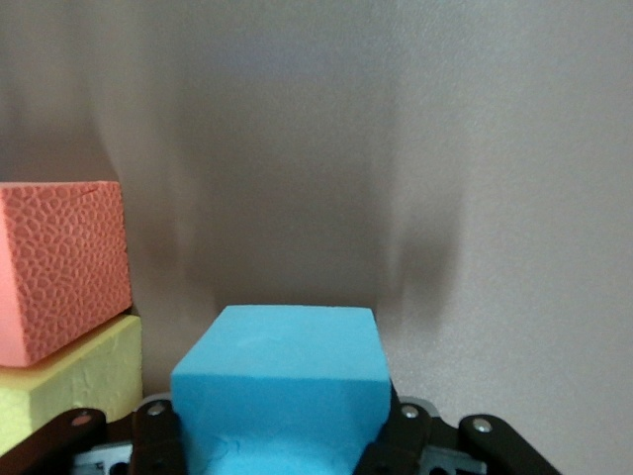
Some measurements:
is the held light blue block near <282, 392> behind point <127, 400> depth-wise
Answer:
No
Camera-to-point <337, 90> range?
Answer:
Roughly 152 mm
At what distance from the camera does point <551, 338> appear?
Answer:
Roughly 158 mm
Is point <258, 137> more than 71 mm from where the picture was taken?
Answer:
Yes
